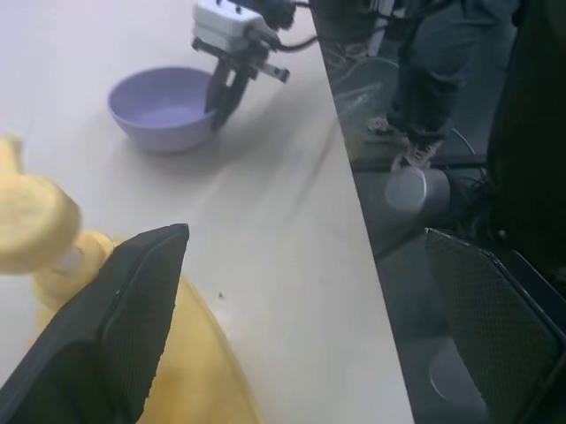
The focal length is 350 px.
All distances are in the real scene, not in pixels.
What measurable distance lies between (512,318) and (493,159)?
357mm

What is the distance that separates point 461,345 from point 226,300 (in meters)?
0.24

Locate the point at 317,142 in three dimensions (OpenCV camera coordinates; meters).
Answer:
(0.041, -0.083, 0.412)

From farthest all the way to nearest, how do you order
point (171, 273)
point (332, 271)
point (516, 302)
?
point (332, 271)
point (171, 273)
point (516, 302)

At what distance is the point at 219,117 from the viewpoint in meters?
0.36

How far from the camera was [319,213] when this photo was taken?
36.0 centimetres

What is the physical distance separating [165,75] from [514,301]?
0.42 metres

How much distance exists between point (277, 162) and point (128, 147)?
0.538ft

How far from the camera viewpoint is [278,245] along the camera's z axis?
33.5 centimetres

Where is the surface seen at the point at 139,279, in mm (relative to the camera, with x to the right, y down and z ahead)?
(-28, 13, 68)

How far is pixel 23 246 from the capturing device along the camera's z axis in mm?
97

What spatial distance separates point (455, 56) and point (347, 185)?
75.9 cm

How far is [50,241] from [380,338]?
264 millimetres

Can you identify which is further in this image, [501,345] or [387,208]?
[387,208]

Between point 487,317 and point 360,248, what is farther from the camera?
point 360,248

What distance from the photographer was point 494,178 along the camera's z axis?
0.38 metres

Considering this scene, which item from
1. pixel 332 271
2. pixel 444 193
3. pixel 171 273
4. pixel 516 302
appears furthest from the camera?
pixel 444 193

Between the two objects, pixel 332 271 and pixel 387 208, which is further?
pixel 387 208

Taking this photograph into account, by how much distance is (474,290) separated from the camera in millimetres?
76

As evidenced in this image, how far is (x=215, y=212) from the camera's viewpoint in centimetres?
34.9

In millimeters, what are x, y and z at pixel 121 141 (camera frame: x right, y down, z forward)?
(-178, -79, 385)

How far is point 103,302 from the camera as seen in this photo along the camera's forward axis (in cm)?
6.1

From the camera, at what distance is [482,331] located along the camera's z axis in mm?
73
